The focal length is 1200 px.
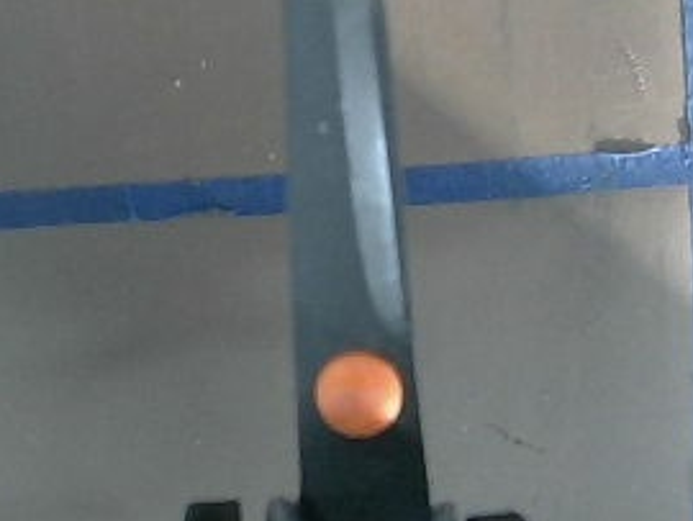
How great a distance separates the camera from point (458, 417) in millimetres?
313

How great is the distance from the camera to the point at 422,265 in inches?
12.06

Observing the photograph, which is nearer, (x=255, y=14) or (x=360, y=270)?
(x=360, y=270)

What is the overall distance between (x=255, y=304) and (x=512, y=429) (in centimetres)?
7.4

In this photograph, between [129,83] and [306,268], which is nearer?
[306,268]

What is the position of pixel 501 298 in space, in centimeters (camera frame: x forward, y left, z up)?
(30.8, -3.9, -1.0)

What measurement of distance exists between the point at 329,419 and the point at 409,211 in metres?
0.17

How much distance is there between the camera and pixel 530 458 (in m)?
0.32

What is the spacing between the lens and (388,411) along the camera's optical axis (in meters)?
0.14

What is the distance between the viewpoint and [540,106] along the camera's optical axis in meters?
0.30

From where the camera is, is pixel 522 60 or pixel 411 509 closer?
pixel 411 509

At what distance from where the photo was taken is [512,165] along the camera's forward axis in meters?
0.30

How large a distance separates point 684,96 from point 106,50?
14.3cm

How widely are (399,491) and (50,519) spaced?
202 millimetres

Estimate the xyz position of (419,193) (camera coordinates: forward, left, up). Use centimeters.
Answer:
(30.3, -1.8, 1.7)

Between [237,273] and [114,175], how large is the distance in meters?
0.04

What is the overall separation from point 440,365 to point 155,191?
0.281ft

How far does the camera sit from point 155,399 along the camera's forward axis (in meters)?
0.31

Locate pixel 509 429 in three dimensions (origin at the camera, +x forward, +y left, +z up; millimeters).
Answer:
(314, -42, -44)

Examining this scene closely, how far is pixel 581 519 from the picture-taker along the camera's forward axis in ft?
1.04

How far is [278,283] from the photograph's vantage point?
307 mm
